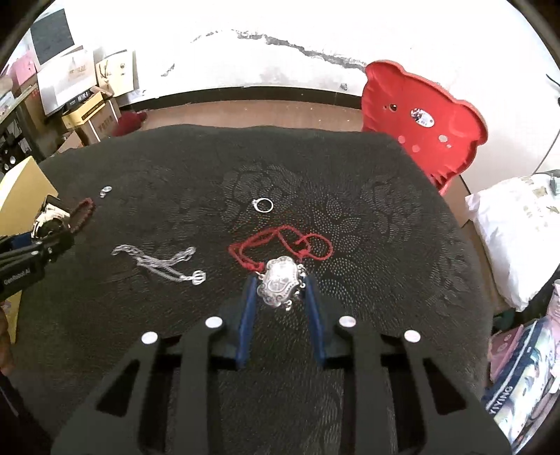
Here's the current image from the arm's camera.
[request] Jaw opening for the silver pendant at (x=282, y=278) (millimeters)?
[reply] 24 millimetres
